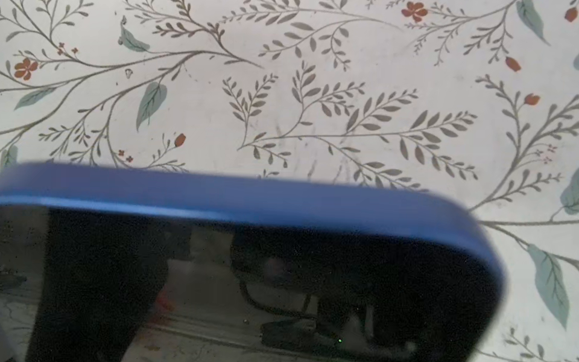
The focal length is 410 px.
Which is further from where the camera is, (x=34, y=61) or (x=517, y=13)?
(x=517, y=13)

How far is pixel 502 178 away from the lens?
258 mm

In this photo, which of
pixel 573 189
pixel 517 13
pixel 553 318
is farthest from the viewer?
pixel 517 13

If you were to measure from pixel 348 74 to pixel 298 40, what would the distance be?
0.039 metres

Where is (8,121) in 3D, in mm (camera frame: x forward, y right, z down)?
(236, -184, -36)

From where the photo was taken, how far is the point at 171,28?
26.4cm

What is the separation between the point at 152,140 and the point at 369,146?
0.133 m

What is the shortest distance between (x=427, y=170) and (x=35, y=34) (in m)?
0.269

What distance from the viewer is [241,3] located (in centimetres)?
27.4

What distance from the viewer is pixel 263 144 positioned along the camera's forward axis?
24.9cm

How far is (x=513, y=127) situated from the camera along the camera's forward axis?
0.267m

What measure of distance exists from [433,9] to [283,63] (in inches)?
4.11

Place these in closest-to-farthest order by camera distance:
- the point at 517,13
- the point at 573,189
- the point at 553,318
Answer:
1. the point at 553,318
2. the point at 573,189
3. the point at 517,13

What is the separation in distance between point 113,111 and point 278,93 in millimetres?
107

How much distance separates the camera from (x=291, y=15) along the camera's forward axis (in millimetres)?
274

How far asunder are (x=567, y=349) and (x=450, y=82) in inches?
5.81

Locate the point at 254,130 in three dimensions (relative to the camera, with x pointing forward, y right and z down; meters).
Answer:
(0.251, -0.023, -0.029)

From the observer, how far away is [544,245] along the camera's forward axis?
0.249 meters

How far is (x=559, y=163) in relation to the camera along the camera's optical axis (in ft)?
0.864

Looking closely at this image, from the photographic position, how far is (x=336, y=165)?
0.250 metres

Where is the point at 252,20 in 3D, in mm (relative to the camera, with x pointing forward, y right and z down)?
(271, -27, -101)

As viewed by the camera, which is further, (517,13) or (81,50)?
(517,13)
